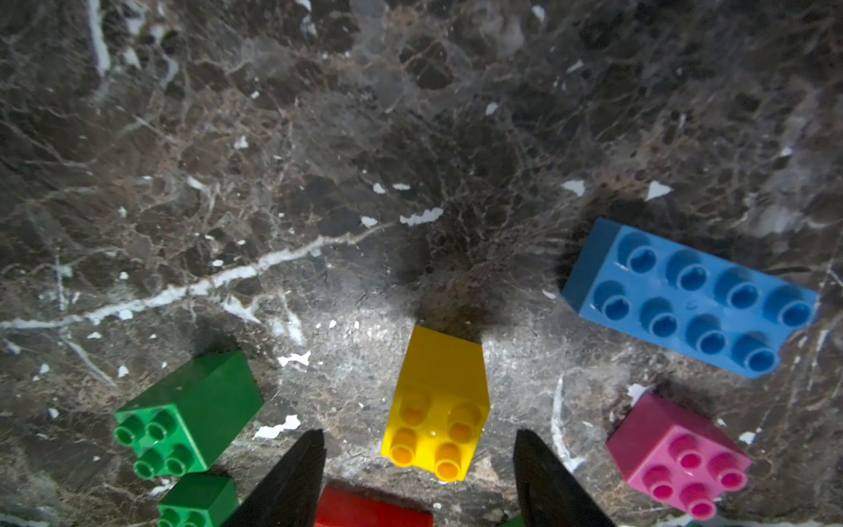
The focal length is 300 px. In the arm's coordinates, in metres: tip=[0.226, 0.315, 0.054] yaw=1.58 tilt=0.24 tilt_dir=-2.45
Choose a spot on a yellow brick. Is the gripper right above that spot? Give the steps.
Yellow brick: pixel (437, 401)
Spot straight below the gripper: (421, 427)
Gap right in the image ≈ 0.005 m
Gap up in the image ≈ 0.009 m
Image right, in the arm's axes = (cos(yaw), sin(yaw)) = (cos(1.58), sin(1.58)) = (-0.009, 1.000)
Image up, in the arm's axes = (-sin(yaw), cos(yaw)) = (-1.000, -0.009)
Move = gap right · image right + gap up · image up = 0.005 · (-0.009, 1.000) + 0.009 · (-1.000, -0.009) = (-0.009, 0.005) m
Goal = tip + move = (0.226, 0.315) + (-0.009, 0.005) = (0.217, 0.320) m
Distance to move = √((-0.009)² + 0.005²) = 0.010 m
Lined up (within 0.02 m)? 0.010 < 0.02, so yes
